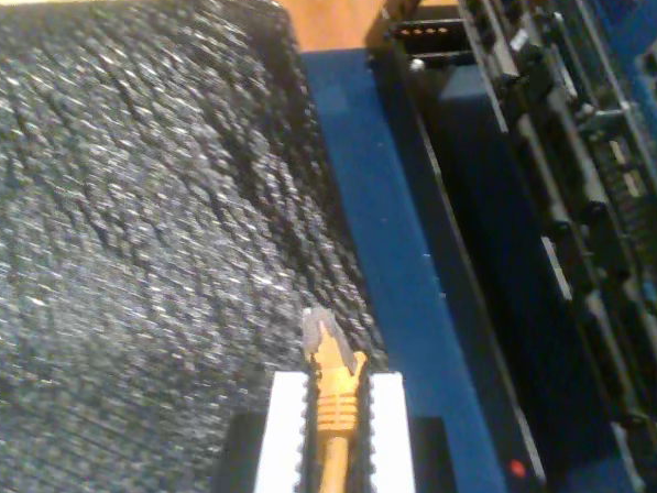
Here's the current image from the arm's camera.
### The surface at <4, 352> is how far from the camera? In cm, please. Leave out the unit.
36.9

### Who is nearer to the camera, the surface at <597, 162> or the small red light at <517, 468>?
surface at <597, 162>

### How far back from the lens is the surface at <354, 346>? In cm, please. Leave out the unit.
44.3

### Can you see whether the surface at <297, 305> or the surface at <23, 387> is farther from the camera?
surface at <297, 305>

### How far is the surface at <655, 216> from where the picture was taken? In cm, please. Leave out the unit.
32.0

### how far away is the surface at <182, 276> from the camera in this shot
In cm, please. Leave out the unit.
41.2

